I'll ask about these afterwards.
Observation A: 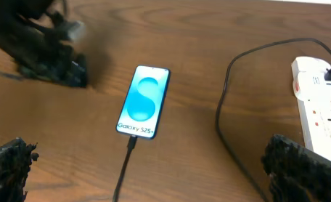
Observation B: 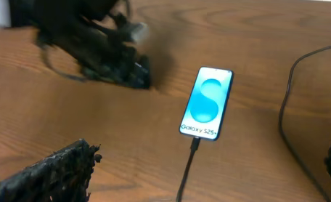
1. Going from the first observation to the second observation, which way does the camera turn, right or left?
Left
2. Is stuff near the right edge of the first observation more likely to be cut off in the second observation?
Yes
